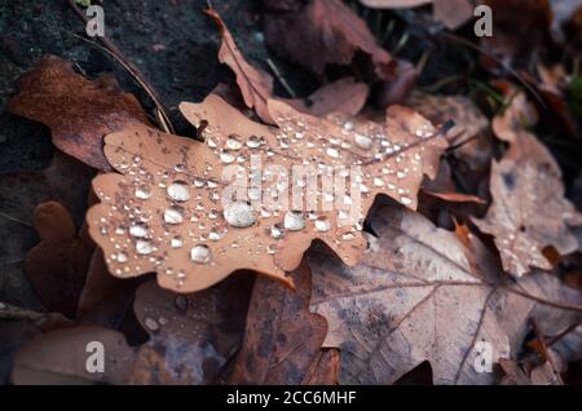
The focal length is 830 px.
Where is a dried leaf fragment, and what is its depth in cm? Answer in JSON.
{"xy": [261, 210], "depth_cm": 22.0}
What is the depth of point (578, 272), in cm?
28.5
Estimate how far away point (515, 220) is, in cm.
27.1
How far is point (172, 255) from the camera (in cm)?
20.3
